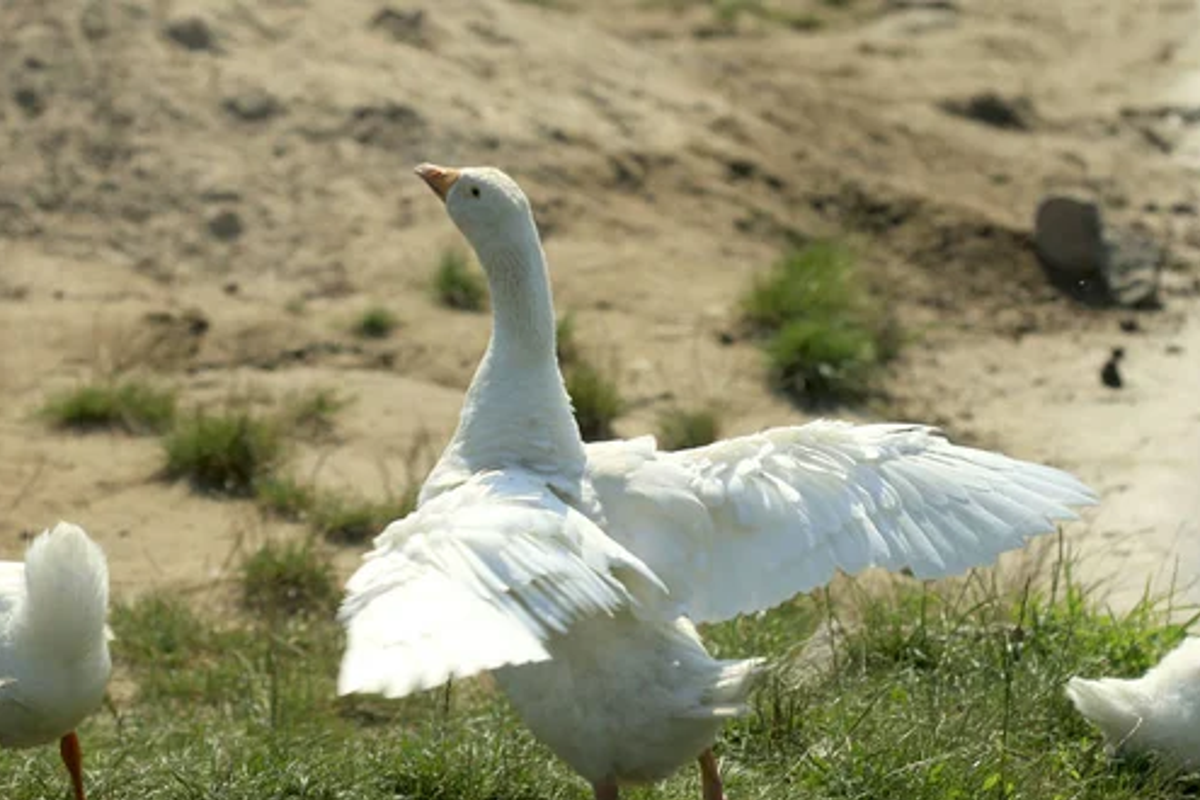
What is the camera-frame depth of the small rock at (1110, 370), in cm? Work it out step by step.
Edge pixels: (1113, 347), (1112, 389)
True size parallel to the image plane ≈ 21.1 cm
Size in pixels = √((1113 - 1112)² + (389 - 347)²) = 42 px
Focal length ≈ 1840 px
Depth = focal length × true size / size in pixels = 1840 × 21.1 / 42 = 924.4 cm
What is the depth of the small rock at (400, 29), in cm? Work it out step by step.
Edge pixels: (370, 19), (432, 39)
True size parallel to the image plane ≈ 42.3 cm
Size in pixels = √((432 - 370)² + (39 - 19)²) = 65 px
Depth = focal length × true size / size in pixels = 1840 × 42.3 / 65 = 1197.4 cm
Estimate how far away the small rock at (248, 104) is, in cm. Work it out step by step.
Edge pixels: (224, 110), (280, 101)
True size parallel to the image plane ≈ 33.5 cm
Size in pixels = √((280 - 224)² + (110 - 101)²) = 57 px
Depth = focal length × true size / size in pixels = 1840 × 33.5 / 57 = 1081.4 cm
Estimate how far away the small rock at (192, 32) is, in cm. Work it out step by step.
Edge pixels: (163, 33), (214, 33)
True size parallel to the image plane ≈ 30.4 cm
Size in pixels = 214 - 163 = 51 px
Depth = focal length × true size / size in pixels = 1840 × 30.4 / 51 = 1096.8 cm
